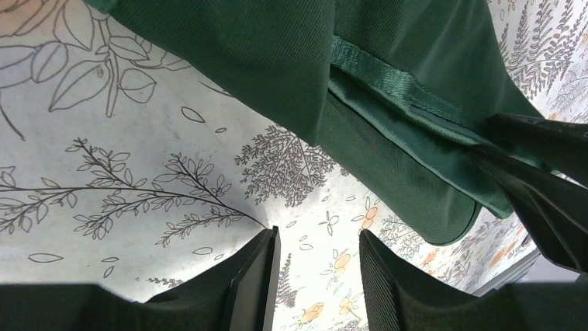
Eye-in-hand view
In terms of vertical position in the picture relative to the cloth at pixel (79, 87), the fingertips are further down.
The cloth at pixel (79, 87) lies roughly 99 millimetres from the fingertips.
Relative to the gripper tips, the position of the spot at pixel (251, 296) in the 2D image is lower.
